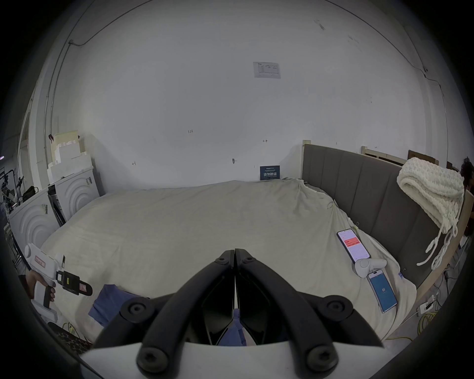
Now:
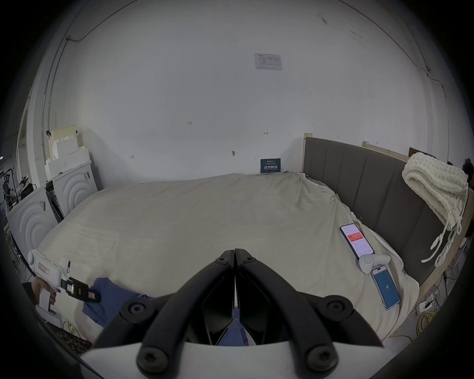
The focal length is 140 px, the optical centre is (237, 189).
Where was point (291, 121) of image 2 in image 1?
[289, 128]
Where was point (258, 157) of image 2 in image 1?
[258, 164]
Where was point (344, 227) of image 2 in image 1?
[340, 233]
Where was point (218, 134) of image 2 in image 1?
[218, 142]
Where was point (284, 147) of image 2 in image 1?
[283, 154]
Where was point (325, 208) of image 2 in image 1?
[322, 214]
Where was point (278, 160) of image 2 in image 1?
[278, 167]
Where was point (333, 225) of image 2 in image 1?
[330, 230]
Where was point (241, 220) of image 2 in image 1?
[240, 226]
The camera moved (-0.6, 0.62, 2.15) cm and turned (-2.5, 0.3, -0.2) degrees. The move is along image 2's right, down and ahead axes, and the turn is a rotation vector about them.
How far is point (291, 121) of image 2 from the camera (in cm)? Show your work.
Same point in image 1: (289, 128)
Lens distortion: too large to triangulate
Estimated depth ~ 102.3 cm
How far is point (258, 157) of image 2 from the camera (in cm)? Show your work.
Same point in image 1: (258, 164)
Lens distortion: small
Without the rotation = (258, 164) rotated by (2.5, -0.3, 0.2) degrees = (258, 158)
Disparity in y = 158 - 157 = 1 px, too small to triangulate
Estimated depth ~ 114.2 cm
